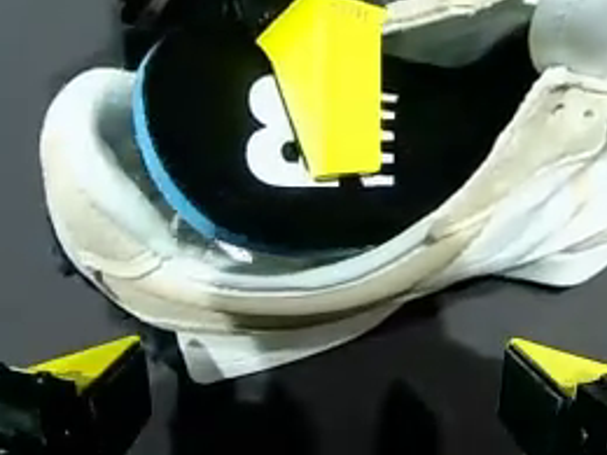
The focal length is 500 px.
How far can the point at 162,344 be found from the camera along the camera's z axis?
0.623 ft

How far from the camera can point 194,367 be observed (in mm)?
179

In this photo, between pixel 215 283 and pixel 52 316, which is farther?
pixel 52 316

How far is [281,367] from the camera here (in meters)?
0.188

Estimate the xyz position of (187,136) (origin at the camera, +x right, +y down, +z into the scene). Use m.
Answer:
(-0.025, -0.019, 0.103)

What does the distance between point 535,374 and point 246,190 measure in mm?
71

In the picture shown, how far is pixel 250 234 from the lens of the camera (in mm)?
106

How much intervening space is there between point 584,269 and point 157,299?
16.5cm

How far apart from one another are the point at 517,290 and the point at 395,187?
112 mm

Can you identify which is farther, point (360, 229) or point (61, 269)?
point (61, 269)

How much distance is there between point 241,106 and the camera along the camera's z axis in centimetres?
10.7

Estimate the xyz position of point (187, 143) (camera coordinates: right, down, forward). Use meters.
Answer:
(-0.025, -0.018, 0.103)

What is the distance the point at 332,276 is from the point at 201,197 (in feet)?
0.113

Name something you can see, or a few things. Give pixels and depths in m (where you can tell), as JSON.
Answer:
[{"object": "shoe", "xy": [552, 199]}, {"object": "black insole", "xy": [229, 157], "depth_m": 0.105}]

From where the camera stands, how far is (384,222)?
112 mm

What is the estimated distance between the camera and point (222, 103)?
106mm

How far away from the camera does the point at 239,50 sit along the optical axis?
0.109 meters
